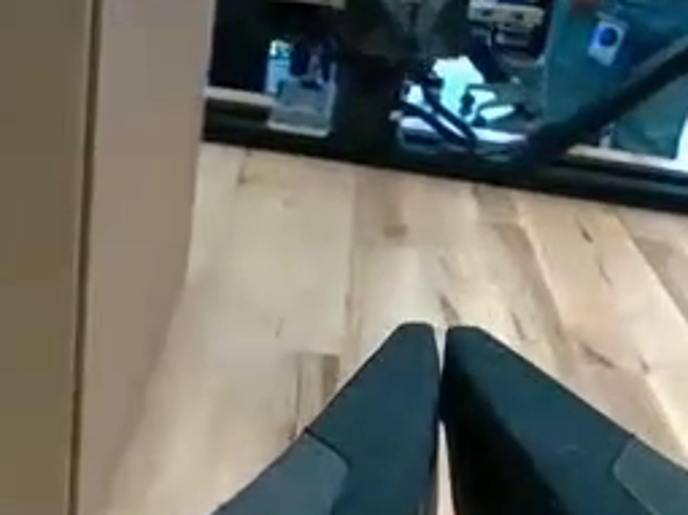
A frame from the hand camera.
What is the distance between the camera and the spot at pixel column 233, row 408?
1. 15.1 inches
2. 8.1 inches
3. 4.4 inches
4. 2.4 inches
1. 15.1 inches
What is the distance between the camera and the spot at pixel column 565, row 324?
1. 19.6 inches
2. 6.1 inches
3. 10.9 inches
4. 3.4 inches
1. 19.6 inches
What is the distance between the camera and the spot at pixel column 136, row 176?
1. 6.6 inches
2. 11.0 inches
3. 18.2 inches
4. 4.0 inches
2. 11.0 inches
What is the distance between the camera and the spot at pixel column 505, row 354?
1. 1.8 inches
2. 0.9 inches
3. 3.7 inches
3. 3.7 inches
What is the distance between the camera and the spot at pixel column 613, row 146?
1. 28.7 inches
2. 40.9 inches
1. 28.7 inches
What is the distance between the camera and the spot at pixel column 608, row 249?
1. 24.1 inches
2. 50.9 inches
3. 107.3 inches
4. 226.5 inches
1. 24.1 inches
